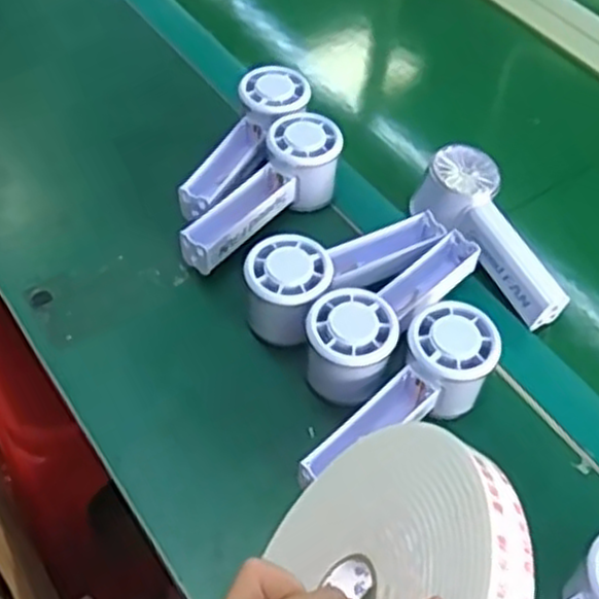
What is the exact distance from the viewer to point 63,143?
27.90 inches

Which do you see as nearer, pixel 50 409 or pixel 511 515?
pixel 511 515

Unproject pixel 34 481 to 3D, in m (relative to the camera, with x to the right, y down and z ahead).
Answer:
(-0.293, 0.200, 0.902)

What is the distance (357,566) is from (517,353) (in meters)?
0.28

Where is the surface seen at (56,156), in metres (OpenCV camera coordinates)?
(-0.212, -0.126, 0.691)

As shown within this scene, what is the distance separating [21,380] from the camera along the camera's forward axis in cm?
84.5

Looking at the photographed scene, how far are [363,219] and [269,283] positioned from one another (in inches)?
6.44

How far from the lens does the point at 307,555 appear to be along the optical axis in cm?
33.3

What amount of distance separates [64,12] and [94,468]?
492 mm

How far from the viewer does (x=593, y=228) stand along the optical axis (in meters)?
1.56

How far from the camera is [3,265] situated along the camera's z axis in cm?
59.3

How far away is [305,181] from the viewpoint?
0.60m

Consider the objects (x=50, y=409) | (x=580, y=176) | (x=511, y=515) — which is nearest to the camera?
(x=511, y=515)

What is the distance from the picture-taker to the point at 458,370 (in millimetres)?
479

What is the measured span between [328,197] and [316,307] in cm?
15.5

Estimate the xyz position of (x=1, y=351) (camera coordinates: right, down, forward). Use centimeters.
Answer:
(-32.3, 5.5, 87.8)

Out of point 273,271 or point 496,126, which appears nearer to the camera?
point 273,271

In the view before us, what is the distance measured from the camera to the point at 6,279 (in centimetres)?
58.6

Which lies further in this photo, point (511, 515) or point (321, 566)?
point (321, 566)

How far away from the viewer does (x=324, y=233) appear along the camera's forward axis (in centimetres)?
65.1

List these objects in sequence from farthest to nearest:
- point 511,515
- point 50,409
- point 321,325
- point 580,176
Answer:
point 580,176
point 50,409
point 321,325
point 511,515

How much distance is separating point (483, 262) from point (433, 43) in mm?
1281

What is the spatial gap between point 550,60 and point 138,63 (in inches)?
40.83
